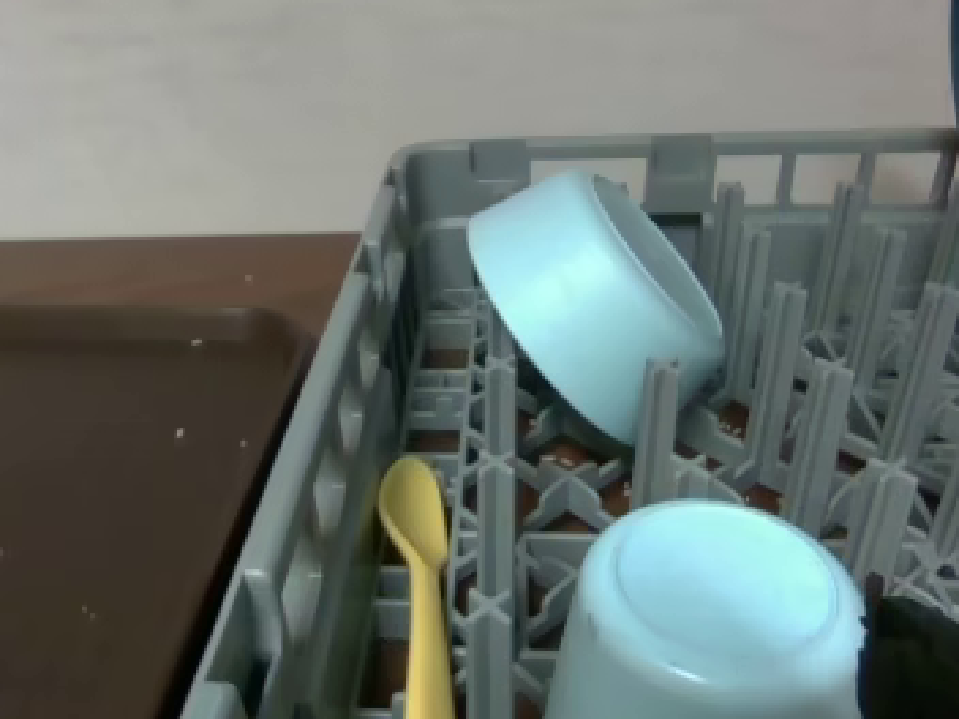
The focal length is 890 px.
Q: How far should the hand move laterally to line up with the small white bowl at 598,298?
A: 6.7 centimeters to the right.
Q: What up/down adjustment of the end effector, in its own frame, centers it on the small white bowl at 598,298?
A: 4.0 centimeters down.
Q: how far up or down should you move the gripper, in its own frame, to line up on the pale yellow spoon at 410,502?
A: 11.5 centimeters down.
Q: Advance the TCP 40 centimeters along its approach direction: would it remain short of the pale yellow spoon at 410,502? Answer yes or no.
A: No.
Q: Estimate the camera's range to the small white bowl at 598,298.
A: Around 31.6 centimeters.
